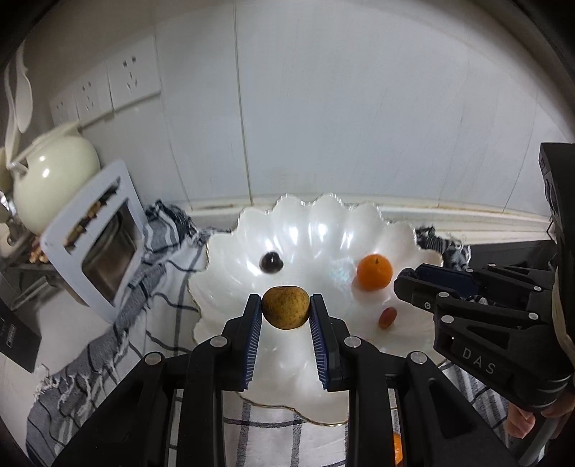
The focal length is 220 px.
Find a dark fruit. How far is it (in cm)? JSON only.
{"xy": [271, 261], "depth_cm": 27.8}
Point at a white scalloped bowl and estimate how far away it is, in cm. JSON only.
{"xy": [314, 206], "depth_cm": 31.4}
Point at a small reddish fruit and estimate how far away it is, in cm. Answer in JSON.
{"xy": [387, 318], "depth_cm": 22.3}
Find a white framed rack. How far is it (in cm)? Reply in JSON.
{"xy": [97, 241], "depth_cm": 21.4}
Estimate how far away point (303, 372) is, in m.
0.194
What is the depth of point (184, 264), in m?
0.309
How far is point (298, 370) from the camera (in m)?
0.196
